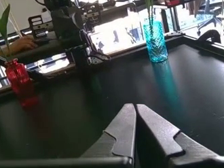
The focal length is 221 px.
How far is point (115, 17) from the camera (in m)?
1.137
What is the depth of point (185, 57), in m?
0.647
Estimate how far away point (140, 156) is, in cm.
9.0
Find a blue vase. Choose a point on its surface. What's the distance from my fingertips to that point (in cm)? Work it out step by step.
Where the fingertips would meet: at (139, 112), depth: about 10.9 cm
Blue vase: at (154, 39), depth: about 64.9 cm
Ahead = object depth - fingertip depth = 64.9 - 10.9 = 54.0 cm
Right of the fingertips: about 9.9 cm
Down from the fingertips: about -12.1 cm
Total distance = sqrt(ahead^2 + right^2 + down^2) = sqrt(54.0^2 + 9.9^2 + (-12.1)^2) = 56.2 cm
